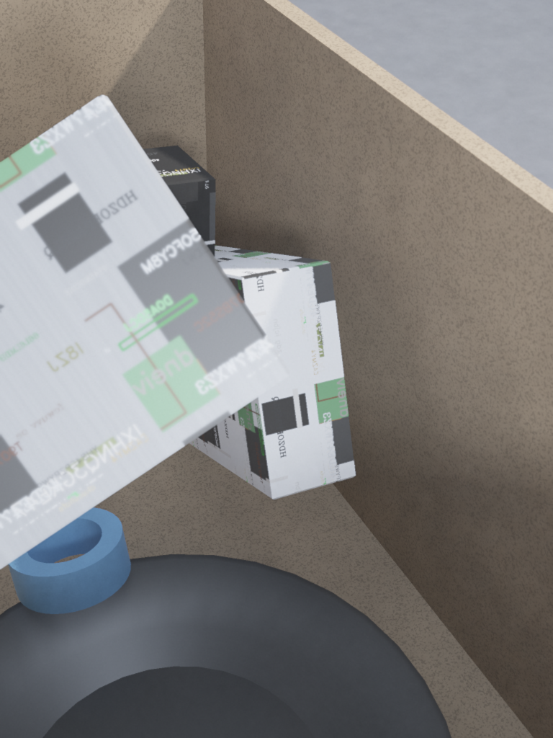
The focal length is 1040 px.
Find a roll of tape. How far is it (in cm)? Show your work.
Location: (77, 574)
Opposite edges: (23, 603), (124, 536)
Size in the image = sqrt((124 - 23)**2 + (603 - 536)**2) = 121 px
Real size ~ 4.9 cm
Distance = focal length * real size / size in the image = 1040 * 4.9 / 121 = 42.1 cm
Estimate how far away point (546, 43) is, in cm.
253.8
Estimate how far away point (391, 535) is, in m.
0.478
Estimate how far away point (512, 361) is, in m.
0.352
